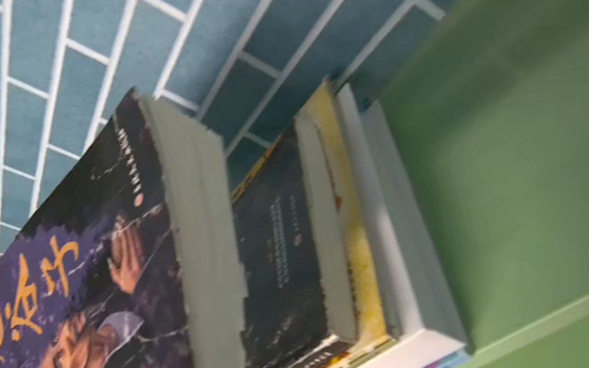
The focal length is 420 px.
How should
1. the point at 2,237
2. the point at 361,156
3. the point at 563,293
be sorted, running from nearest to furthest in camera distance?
the point at 563,293 → the point at 361,156 → the point at 2,237

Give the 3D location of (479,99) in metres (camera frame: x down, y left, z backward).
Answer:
(-0.038, -0.093, -0.254)

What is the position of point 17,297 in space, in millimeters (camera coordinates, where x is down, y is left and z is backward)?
(58, 156, -203)

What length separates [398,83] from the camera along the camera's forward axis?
1.059ft

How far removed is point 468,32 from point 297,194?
0.437 ft

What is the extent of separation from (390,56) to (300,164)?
129 mm

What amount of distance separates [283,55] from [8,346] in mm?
268

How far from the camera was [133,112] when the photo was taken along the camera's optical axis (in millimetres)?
178

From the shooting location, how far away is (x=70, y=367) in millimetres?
163

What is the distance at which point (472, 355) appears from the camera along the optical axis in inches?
7.52

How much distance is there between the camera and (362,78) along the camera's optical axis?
0.36m

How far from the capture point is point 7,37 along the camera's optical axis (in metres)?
0.31

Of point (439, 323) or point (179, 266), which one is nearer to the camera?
point (179, 266)

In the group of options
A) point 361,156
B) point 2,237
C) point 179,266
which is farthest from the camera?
point 2,237

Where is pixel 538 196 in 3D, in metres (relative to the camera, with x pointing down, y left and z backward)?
(0.007, -0.099, -0.203)

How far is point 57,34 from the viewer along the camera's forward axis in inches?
12.24

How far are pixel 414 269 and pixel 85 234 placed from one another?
152 mm

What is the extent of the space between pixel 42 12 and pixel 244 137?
18.9 cm

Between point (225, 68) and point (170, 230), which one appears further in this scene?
point (225, 68)

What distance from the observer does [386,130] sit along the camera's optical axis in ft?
0.97

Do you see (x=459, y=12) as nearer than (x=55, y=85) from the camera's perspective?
Yes

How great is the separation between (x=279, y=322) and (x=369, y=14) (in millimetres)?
209

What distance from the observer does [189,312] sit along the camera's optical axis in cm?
12.9
